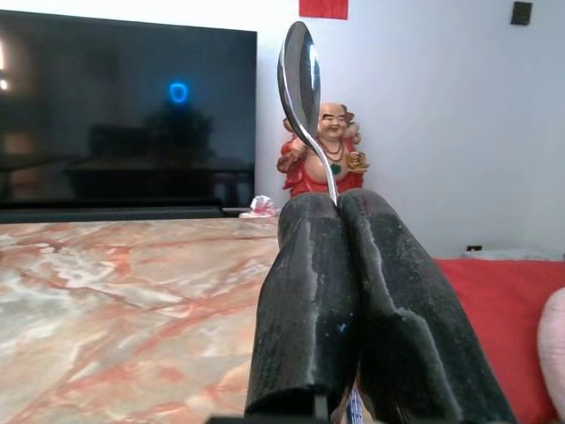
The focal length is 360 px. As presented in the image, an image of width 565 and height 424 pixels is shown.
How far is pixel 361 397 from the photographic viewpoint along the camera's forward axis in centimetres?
6.6

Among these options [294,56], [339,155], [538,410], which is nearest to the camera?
[294,56]

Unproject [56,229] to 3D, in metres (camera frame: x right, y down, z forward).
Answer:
(-0.489, 0.050, 0.773)

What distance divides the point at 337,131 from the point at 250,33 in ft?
1.477

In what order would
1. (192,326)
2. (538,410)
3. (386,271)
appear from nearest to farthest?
(386,271), (192,326), (538,410)

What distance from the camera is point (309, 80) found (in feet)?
0.403

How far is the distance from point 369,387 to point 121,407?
32.1cm

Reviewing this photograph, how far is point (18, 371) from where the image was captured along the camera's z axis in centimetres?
34.3

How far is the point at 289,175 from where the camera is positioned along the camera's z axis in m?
1.330

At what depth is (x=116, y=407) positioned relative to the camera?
0.307m

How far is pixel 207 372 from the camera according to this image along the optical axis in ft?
1.168

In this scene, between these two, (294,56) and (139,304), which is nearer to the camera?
(294,56)

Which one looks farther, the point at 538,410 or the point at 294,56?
the point at 538,410

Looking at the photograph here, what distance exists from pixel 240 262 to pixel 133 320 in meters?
0.221

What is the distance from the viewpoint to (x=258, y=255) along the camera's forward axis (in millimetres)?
662

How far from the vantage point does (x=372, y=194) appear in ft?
0.292

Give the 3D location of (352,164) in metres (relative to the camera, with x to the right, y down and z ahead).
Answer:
(0.260, -0.152, 1.319)

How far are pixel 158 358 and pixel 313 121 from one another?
0.345 meters

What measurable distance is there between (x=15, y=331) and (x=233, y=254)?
334mm

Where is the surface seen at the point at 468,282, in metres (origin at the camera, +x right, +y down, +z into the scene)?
(0.425, 0.174, 0.813)

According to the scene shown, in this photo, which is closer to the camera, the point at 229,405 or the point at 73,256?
the point at 229,405

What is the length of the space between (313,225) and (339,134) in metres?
1.297

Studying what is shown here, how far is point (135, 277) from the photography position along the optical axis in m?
0.551
